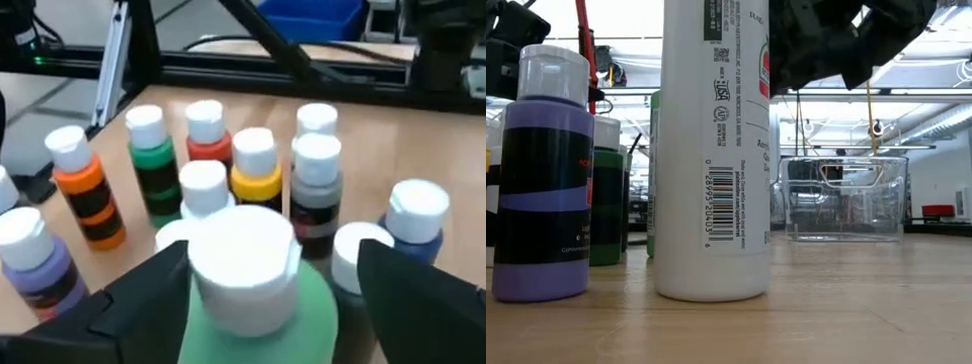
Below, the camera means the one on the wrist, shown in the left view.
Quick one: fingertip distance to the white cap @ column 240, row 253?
19 millimeters.
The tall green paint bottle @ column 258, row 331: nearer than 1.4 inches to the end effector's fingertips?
Yes.
